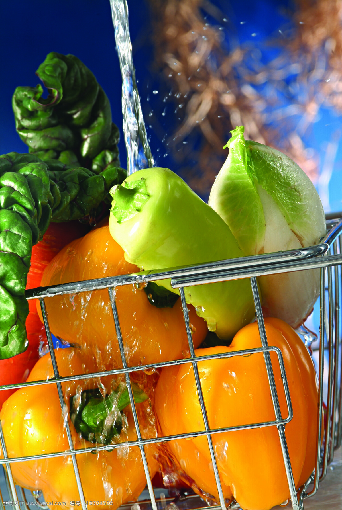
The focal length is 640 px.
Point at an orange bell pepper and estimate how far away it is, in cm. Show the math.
Location: (96, 308)
Edges: (52, 260), (180, 357)
Size in the image = √((180 - 52)² + (357 - 260)²) = 161 px
Actual size ≈ 9.7 cm
Distance from the camera = focal length × actual size / size in the image = 640 × 9.7 / 161 = 38.6 cm
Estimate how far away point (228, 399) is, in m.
0.358
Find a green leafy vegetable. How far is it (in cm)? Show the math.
Location: (271, 219)
Edges: (240, 126), (303, 320)
Size in the image = √((303 - 240)² + (320 - 126)²) = 204 px
Actual size ≈ 12.5 cm
Distance from the camera = focal length × actual size / size in the image = 640 × 12.5 / 204 = 39.2 cm
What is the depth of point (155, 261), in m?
0.355
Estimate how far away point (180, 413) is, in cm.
36.9
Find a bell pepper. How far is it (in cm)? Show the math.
Location: (179, 243)
Edges: (127, 177), (247, 322)
Size in the image = √((247 - 127)² + (322 - 177)²) = 188 px
Actual size ≈ 10.4 cm
Distance from the camera = focal length × actual size / size in the image = 640 × 10.4 / 188 = 35.4 cm
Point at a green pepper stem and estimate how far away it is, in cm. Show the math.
Location: (101, 412)
Edges: (75, 428), (142, 390)
Size in the image = √((142 - 75)² + (428 - 390)²) = 77 px
Actual size ≈ 4.5 cm
Distance from the camera = focal length × actual size / size in the image = 640 × 4.5 / 77 = 37.4 cm
